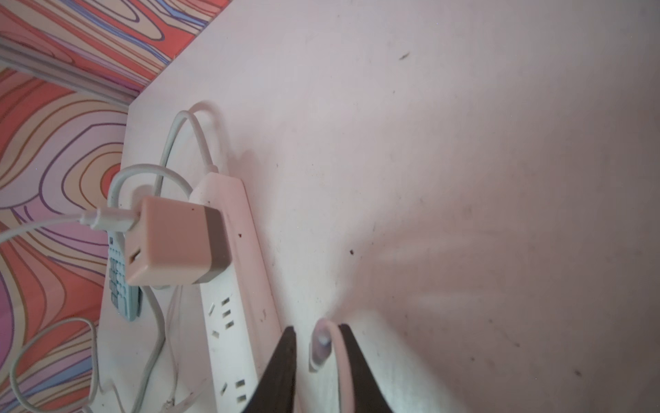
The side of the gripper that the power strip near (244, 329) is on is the left.
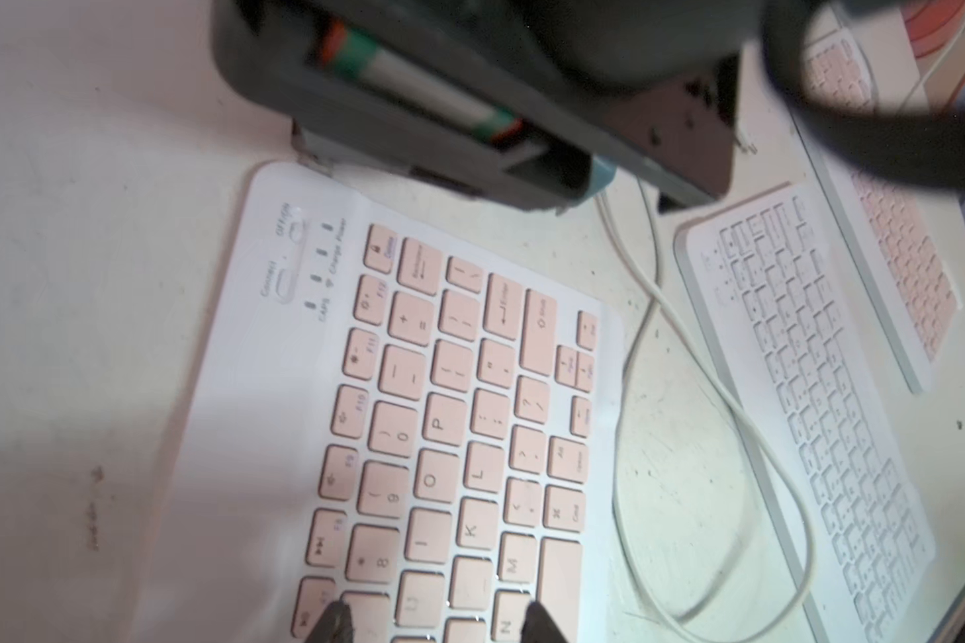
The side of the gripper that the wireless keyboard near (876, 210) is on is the right.
